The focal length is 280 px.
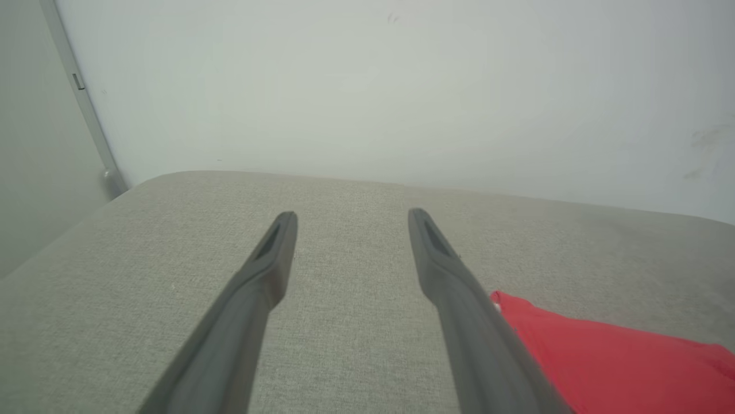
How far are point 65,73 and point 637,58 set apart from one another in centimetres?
116.2

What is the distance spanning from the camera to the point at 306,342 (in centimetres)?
22.3

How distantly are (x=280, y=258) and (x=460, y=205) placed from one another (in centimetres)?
38.7

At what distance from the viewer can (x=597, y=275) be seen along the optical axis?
1.009 ft

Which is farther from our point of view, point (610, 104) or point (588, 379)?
point (610, 104)

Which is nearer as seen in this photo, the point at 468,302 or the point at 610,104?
the point at 468,302

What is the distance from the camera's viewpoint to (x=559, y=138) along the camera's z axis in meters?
0.60

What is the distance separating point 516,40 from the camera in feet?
1.69

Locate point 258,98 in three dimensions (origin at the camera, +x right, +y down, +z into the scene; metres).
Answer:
(-0.229, -0.214, 0.596)

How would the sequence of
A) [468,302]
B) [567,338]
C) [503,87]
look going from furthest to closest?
[503,87], [567,338], [468,302]

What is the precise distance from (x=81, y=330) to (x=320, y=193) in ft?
0.97

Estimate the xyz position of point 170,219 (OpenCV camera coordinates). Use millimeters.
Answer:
(-247, 27, 349)

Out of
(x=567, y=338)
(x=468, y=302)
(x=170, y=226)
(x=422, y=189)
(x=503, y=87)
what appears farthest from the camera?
(x=503, y=87)

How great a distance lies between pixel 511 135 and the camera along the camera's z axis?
0.61 meters

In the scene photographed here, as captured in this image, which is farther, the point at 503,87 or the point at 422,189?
the point at 503,87

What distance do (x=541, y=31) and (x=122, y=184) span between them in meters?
1.03

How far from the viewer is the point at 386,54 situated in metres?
0.54

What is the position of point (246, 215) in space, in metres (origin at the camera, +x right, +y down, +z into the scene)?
(-0.155, 0.022, 0.363)

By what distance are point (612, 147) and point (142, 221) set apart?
88.5cm

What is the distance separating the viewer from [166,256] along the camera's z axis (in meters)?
0.29

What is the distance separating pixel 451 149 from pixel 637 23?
0.41 meters

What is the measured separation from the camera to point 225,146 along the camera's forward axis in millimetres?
659

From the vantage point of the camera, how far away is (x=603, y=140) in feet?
1.97
